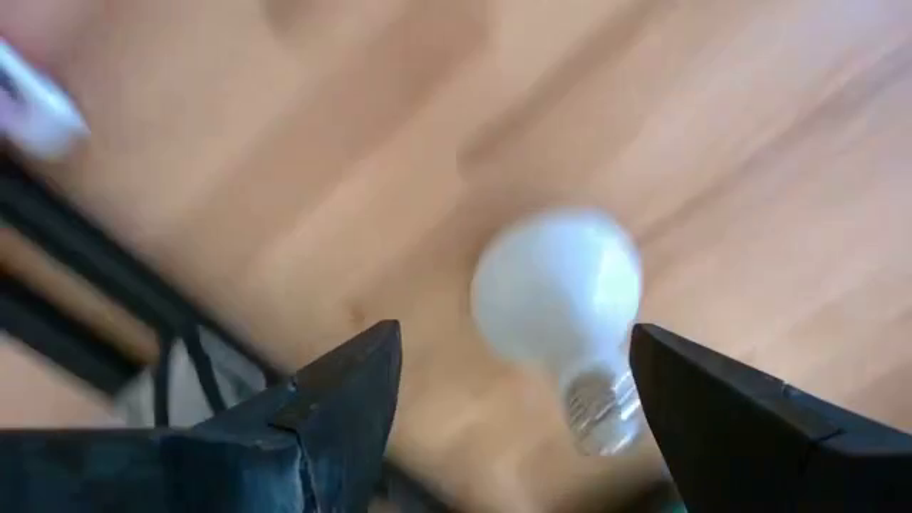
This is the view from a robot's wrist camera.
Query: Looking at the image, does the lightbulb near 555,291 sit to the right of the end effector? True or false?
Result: true
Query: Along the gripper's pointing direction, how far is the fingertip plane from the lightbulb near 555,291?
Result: 5.1 inches
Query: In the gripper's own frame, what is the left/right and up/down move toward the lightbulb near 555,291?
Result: 1.6 inches to the right / 1.8 inches down
